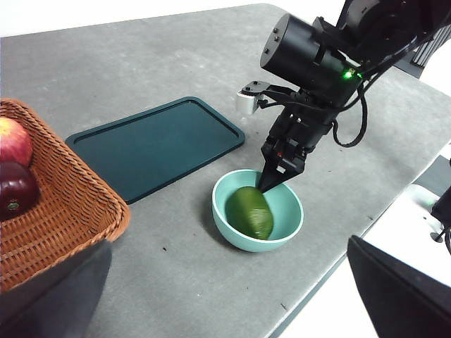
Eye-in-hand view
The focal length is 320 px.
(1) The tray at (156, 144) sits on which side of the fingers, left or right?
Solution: left
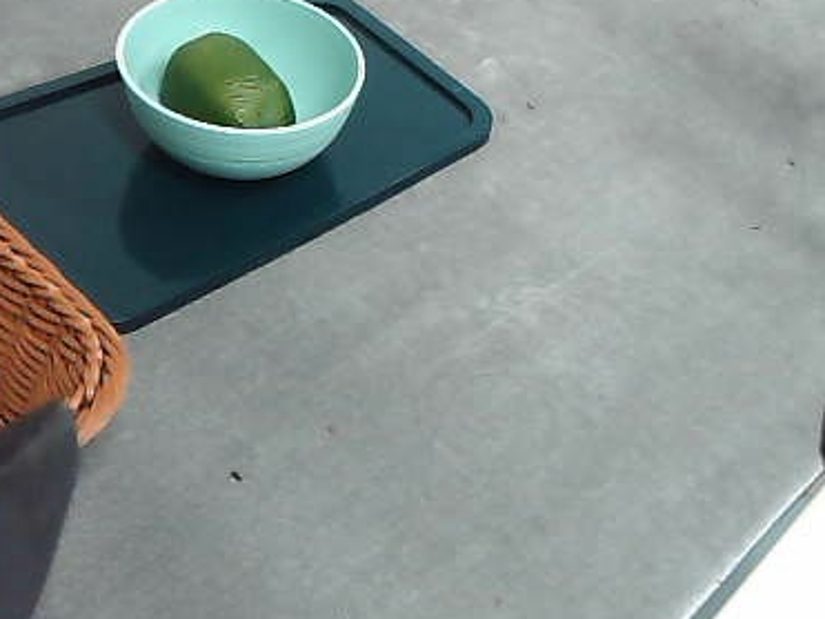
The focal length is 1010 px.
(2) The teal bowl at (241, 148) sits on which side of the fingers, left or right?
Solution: left
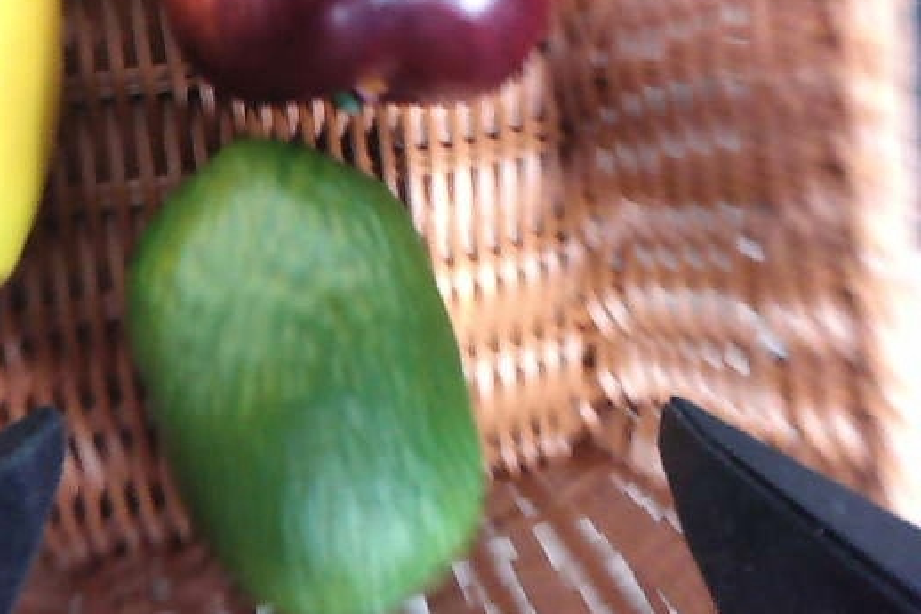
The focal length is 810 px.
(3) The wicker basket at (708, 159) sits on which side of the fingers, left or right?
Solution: right
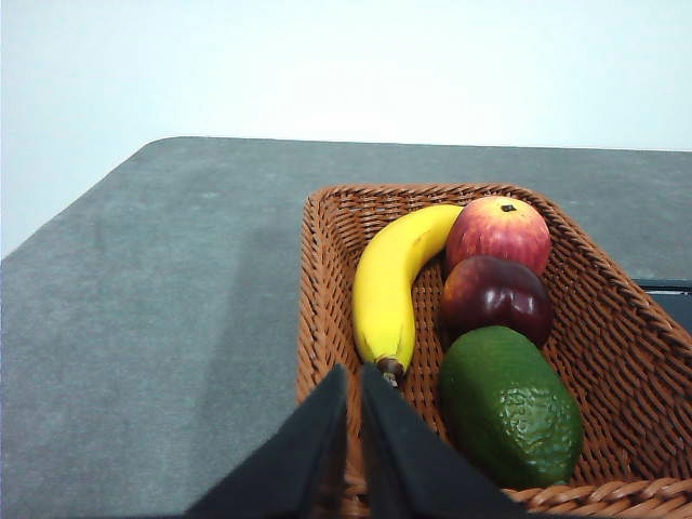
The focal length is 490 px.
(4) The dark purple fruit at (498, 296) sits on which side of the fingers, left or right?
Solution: right
